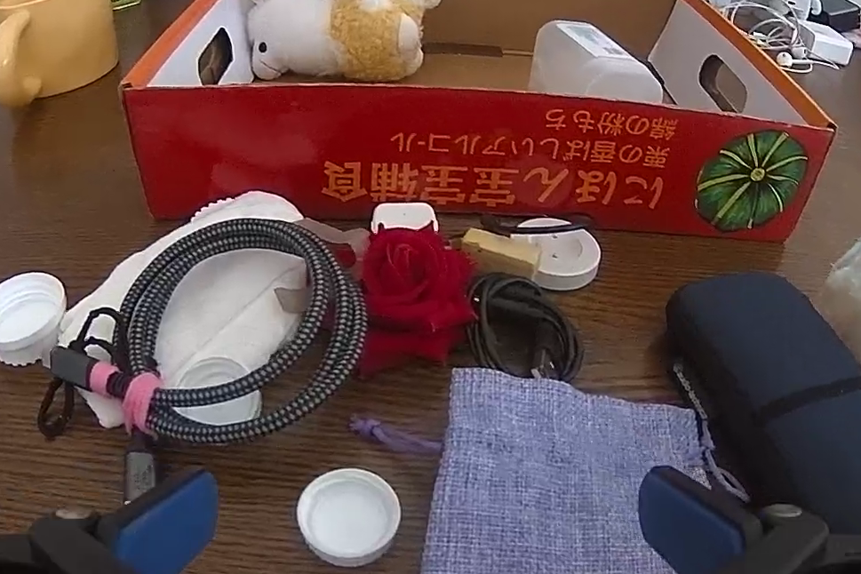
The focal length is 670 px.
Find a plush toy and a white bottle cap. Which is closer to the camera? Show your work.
Plush toy: at (366, 34), depth ~ 37.6 cm
White bottle cap: at (346, 512), depth ~ 19.0 cm
Comparison: 19.0 < 37.6
Closer: white bottle cap
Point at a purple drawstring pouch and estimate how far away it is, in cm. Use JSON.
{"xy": [538, 560], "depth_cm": 17.9}
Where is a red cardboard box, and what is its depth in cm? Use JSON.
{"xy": [726, 158], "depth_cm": 27.7}
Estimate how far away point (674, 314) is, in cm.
24.1
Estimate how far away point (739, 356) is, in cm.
21.8
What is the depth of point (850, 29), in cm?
64.1
